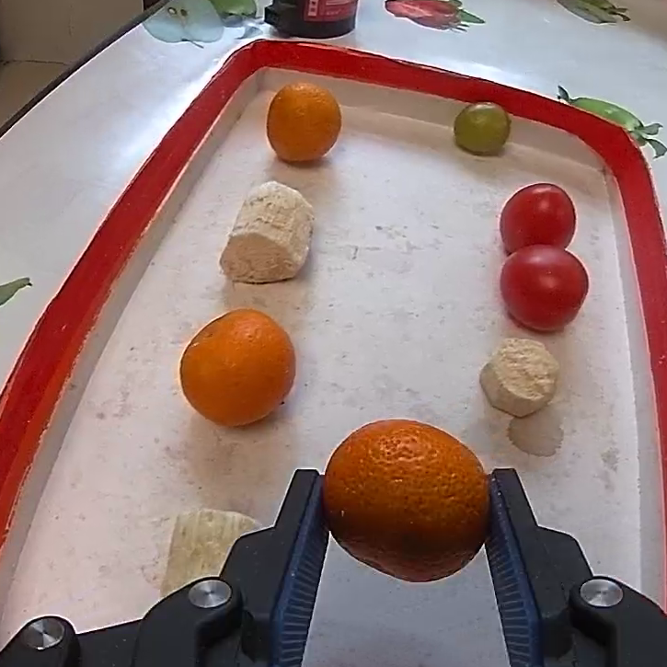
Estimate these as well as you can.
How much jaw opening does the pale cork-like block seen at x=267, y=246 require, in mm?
28
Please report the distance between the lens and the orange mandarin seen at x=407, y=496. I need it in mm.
105
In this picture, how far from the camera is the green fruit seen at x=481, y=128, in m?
0.258
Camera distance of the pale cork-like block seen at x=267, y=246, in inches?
7.3
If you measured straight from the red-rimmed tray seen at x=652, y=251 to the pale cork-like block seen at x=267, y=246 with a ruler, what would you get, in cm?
15.6
